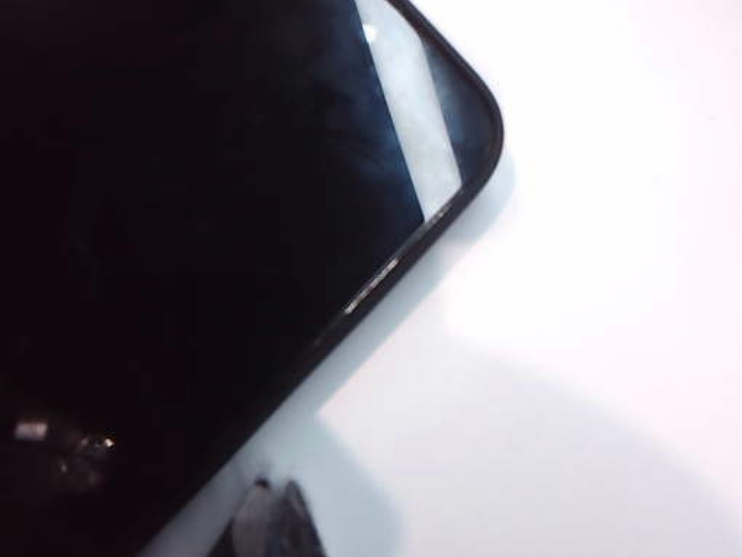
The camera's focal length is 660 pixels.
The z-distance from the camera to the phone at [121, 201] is 0.12 metres.
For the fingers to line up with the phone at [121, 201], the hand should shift 0.03 metres left.
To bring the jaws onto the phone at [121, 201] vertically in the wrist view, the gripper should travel 0.02 metres up.
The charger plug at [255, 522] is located 0.01 metres from the end effector's fingertips.
